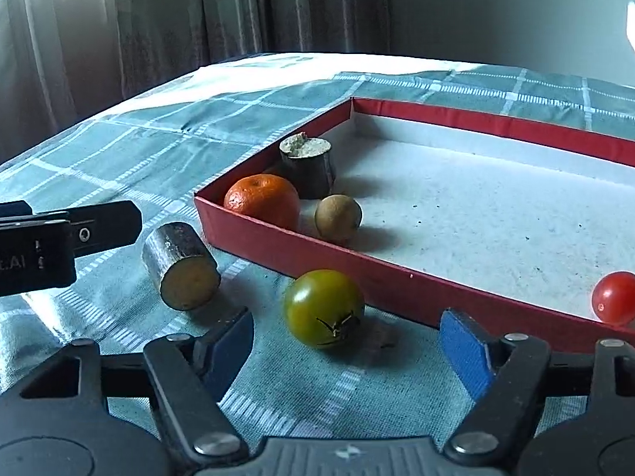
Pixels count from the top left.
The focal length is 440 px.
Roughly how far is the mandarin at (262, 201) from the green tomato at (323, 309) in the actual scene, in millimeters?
The vector from the mandarin at (262, 201) to the green tomato at (323, 309) has a length of 87 mm.
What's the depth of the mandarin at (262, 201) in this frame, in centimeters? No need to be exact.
The range from the camera to the mandarin at (262, 201) is 24 cm.
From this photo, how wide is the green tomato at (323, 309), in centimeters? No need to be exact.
A gripper closing on the green tomato at (323, 309) needs an opening of about 3 cm.
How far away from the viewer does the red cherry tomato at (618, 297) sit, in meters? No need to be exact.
The red cherry tomato at (618, 297) is at a depth of 0.17 m.
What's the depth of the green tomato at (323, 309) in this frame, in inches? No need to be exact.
The range from the camera to the green tomato at (323, 309) is 7 in.
